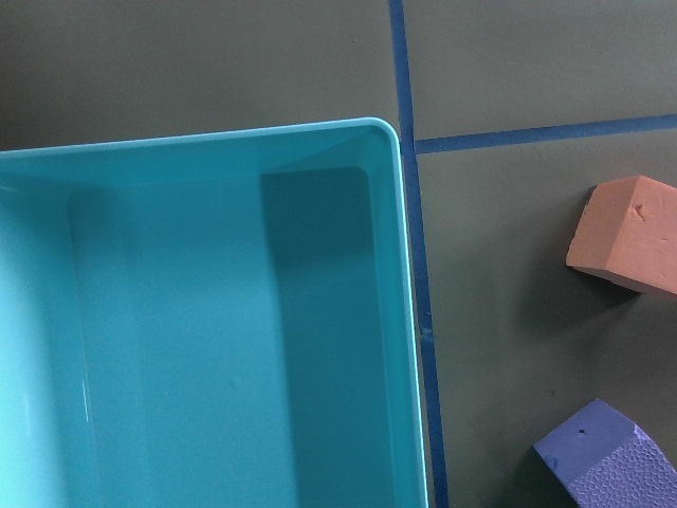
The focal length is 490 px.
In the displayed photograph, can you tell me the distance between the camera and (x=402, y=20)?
0.351m

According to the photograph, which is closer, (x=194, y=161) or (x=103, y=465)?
(x=194, y=161)

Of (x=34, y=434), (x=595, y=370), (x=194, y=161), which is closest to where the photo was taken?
(x=194, y=161)

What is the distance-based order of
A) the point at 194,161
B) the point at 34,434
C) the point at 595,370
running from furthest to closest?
the point at 595,370
the point at 34,434
the point at 194,161

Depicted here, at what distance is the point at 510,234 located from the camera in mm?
358

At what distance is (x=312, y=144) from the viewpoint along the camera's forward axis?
28.5cm

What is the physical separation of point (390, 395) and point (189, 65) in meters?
0.280

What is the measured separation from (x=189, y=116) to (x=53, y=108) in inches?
3.93

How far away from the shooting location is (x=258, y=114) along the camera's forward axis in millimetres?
355

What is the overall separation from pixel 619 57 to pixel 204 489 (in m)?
0.438

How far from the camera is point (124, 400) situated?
14.38 inches

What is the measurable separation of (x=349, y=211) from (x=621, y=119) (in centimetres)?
20.6

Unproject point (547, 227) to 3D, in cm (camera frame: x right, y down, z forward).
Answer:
(15.1, -2.2, 35.7)

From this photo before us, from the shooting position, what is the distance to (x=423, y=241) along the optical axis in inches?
14.13

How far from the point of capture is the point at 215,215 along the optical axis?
358 mm

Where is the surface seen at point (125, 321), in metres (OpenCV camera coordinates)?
(-0.157, 0.047, 0.362)

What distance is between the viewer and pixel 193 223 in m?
0.358

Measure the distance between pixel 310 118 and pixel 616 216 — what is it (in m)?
0.214

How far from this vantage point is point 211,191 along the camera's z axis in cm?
35.7

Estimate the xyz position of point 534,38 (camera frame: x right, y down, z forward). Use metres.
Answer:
(0.140, -0.156, 0.351)

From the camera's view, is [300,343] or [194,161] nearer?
[194,161]

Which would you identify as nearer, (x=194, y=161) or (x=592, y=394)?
(x=194, y=161)

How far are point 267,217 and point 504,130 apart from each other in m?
0.182
